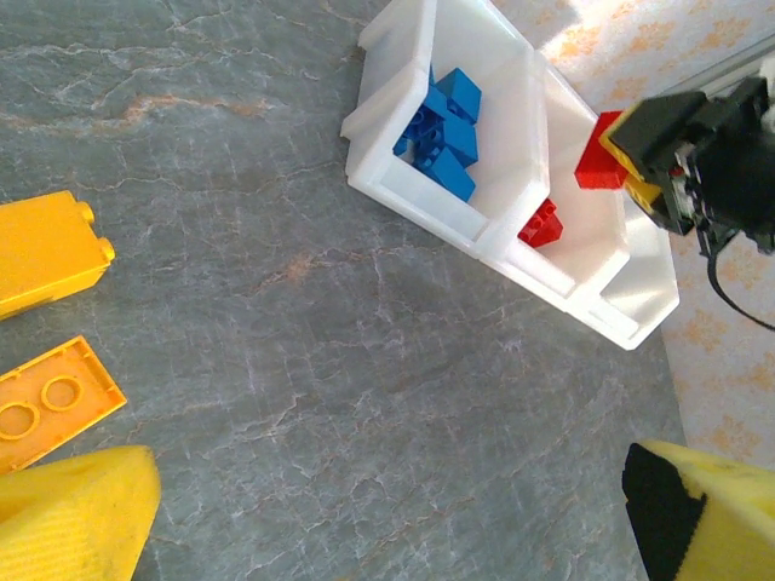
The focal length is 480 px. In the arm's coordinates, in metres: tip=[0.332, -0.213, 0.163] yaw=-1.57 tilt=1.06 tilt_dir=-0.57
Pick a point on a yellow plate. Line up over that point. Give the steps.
Yellow plate: pixel (49, 400)
Spot straight below the gripper: (144, 473)
Offset right in the image ≈ -0.041 m
Offset up in the image ≈ 0.025 m
Image right, in the arm's axes = (cos(yaw), sin(yaw)) = (cos(-1.57), sin(-1.57)) = (0.001, -1.000)
Image up, in the arm's axes = (-sin(yaw), cos(yaw)) = (1.000, 0.001)
Move = offset right × image right + offset up × image up = -0.041 × (0.001, -1.000) + 0.025 × (1.000, 0.001) = (0.025, 0.041) m
Goal = tip + move = (0.332, -0.213) + (0.025, 0.041) = (0.357, -0.172) m
Distance to move = √(0.025² + 0.041²) = 0.048 m
Already lined up (within 0.02 m)? 0.048 ≥ 0.02, so no
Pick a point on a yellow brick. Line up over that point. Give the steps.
Yellow brick: pixel (42, 248)
Spot straight below the gripper: (144, 473)
Offset right in the image ≈ -0.057 m
Offset up in the image ≈ 0.074 m
Image right, in the arm's axes = (cos(yaw), sin(yaw)) = (cos(-1.57), sin(-1.57)) = (0.001, -1.000)
Image up, in the arm's axes = (-sin(yaw), cos(yaw)) = (1.000, 0.001)
Move = offset right × image right + offset up × image up = -0.057 × (0.001, -1.000) + 0.074 × (1.000, 0.001) = (0.074, 0.057) m
Goal = tip + move = (0.332, -0.213) + (0.074, 0.057) = (0.406, -0.156) m
Distance to move = √(0.074² + 0.057²) = 0.093 m
Already lined up (within 0.02 m)? 0.093 ≥ 0.02, so no
